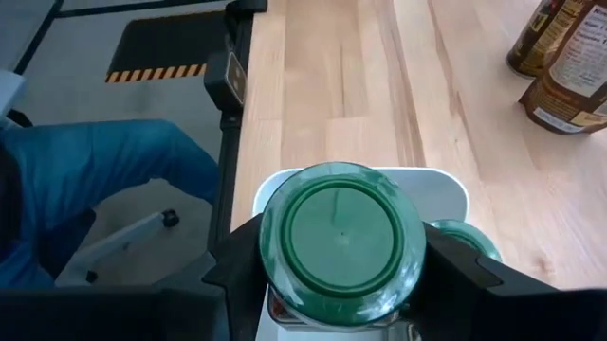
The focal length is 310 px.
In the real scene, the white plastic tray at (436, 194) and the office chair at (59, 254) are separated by 0.767 m, point to point.
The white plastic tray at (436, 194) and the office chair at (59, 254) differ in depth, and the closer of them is the white plastic tray.
